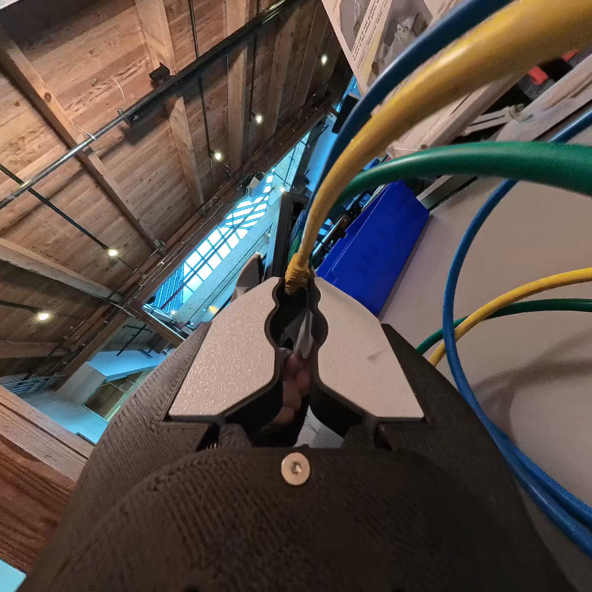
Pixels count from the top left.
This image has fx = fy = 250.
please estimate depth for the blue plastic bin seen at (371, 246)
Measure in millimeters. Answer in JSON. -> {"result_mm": 412}
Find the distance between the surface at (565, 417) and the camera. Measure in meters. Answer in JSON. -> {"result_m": 0.121}
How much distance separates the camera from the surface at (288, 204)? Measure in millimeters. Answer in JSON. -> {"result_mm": 183}
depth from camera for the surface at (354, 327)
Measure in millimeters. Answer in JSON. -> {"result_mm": 93}
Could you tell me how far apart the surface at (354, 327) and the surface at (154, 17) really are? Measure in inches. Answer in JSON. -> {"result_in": 141.5}
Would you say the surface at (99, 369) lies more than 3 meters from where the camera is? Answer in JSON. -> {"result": true}
